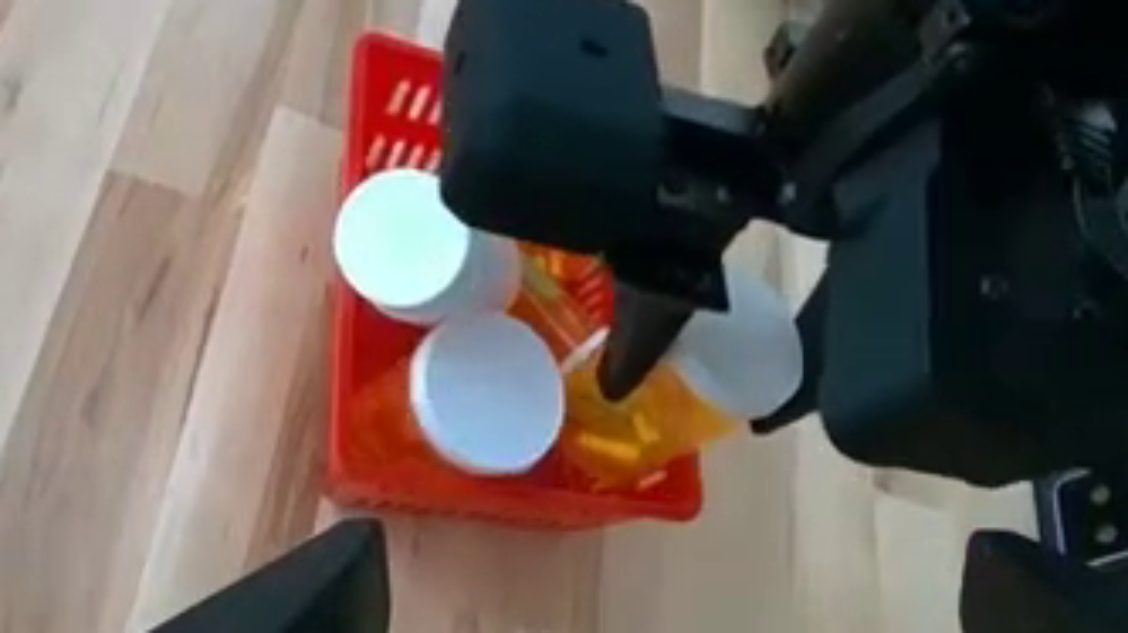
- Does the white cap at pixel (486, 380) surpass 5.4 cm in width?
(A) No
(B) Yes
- (A) No
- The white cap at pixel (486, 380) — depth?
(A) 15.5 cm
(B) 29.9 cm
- (B) 29.9 cm
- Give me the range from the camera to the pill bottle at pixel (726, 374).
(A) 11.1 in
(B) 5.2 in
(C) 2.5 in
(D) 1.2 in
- (A) 11.1 in
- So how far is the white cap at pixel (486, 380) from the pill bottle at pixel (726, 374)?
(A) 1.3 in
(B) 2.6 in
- (B) 2.6 in
